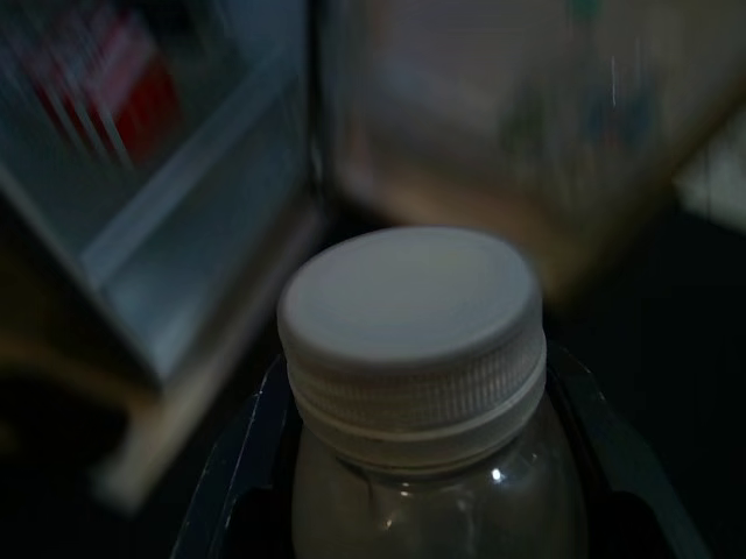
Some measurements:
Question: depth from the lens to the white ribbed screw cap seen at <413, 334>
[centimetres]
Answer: 6.0

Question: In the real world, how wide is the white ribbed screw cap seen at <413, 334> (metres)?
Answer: 0.036

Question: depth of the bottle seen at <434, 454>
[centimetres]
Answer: 6.1

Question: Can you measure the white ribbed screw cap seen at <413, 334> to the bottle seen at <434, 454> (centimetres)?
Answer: 1.6

